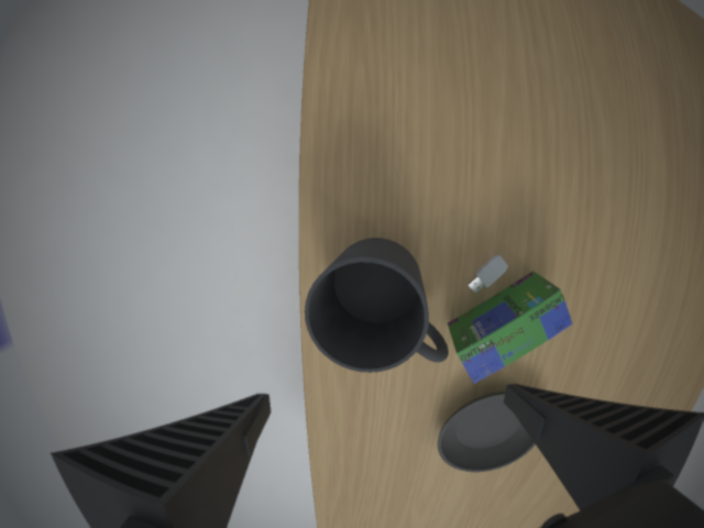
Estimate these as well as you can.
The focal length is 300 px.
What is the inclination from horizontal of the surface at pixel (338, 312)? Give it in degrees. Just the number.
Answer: 90
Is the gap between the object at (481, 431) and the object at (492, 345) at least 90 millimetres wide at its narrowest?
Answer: Nope.
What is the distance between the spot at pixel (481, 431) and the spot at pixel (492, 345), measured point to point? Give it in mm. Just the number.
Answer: 169
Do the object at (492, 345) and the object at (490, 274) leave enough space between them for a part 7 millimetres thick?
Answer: Yep.
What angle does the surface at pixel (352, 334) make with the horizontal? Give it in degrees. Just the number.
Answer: 90
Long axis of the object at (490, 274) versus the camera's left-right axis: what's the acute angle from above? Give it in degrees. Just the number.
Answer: 45
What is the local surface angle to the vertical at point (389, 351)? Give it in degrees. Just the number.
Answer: 0
